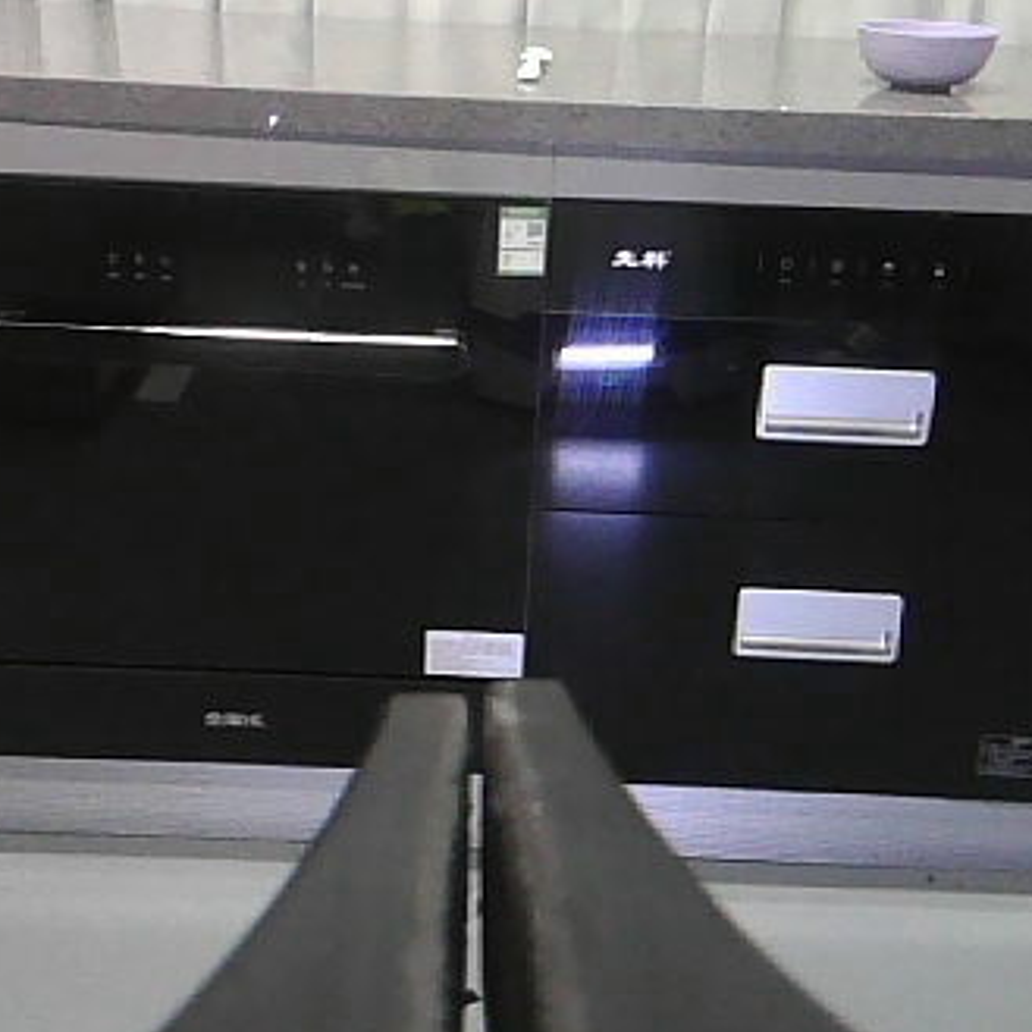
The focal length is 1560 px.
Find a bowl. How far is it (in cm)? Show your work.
Pixel: (930, 48)
Endpoints: (861, 56), (992, 56)
Size in the image = 992 − 861 = 131 px
Actual size ≈ 11.9 cm
Depth = focal length × actual size ÷ size in the image = 1560 × 11.9 ÷ 131 = 141.7 cm
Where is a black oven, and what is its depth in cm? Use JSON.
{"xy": [233, 472], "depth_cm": 151.4}
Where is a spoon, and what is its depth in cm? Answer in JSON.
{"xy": [534, 61], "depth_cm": 156.4}
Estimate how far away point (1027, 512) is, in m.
1.519
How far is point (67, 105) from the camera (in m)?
1.396
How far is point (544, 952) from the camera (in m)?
0.084
